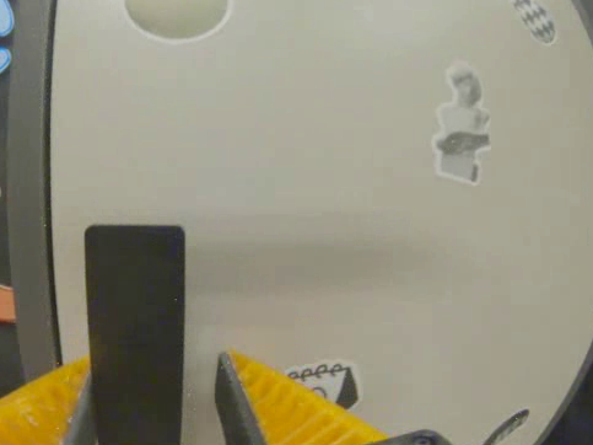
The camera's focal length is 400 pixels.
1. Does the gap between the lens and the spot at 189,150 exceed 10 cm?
yes
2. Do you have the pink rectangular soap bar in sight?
no
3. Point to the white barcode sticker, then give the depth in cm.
not visible
